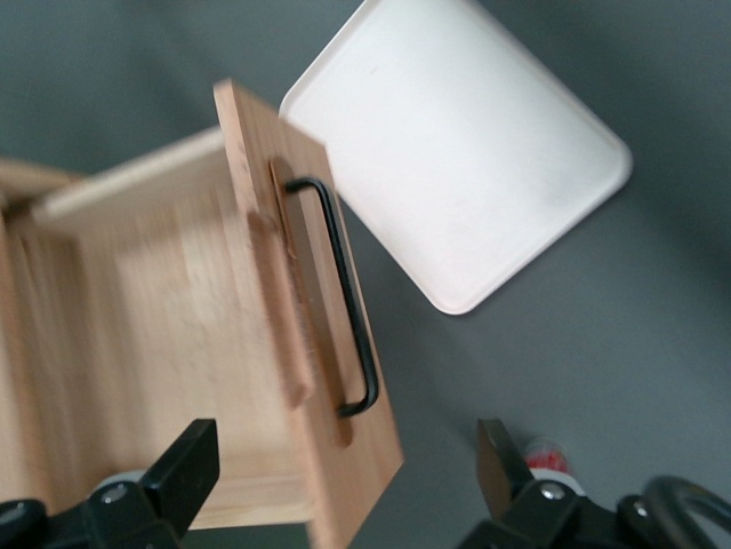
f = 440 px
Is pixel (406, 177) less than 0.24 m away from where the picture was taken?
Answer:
no
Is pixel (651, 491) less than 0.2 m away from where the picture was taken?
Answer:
yes
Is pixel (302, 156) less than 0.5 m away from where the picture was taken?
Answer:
yes
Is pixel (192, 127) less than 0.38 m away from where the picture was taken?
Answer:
no
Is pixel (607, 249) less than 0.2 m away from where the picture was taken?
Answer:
no
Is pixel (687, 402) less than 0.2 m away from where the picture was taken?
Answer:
no
